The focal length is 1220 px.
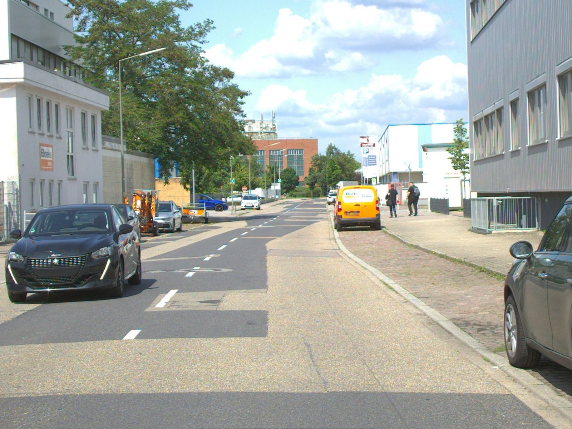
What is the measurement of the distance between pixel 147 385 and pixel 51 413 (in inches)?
51.5

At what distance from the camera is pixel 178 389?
9513 mm

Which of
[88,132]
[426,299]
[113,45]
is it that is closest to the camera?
[426,299]

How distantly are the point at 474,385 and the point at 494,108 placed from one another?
3734 cm

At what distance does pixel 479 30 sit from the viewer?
50.4m

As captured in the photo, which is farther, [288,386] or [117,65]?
[117,65]

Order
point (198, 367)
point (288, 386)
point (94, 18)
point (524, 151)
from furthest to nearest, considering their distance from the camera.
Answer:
point (94, 18) → point (524, 151) → point (198, 367) → point (288, 386)

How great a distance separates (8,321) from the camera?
15540 mm

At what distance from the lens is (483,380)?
1027cm

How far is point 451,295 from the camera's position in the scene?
1883 centimetres

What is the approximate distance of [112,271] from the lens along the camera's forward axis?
61.3ft

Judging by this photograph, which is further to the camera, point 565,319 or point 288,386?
point 288,386

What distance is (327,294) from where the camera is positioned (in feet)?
62.0

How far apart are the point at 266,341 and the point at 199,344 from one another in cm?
69

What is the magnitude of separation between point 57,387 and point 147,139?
5946cm

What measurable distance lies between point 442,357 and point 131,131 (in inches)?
2186

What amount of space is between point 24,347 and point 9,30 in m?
53.7

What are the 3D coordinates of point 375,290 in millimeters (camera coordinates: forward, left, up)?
(20036, -1461, -1230)

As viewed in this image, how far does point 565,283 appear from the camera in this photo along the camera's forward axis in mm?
7770

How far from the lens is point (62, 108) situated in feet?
158

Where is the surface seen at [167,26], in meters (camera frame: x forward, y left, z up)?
(74.08, 7.19, 11.28)

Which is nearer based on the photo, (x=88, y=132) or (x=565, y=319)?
(x=565, y=319)

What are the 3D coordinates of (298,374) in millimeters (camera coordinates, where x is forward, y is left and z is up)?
(10420, -106, -1354)
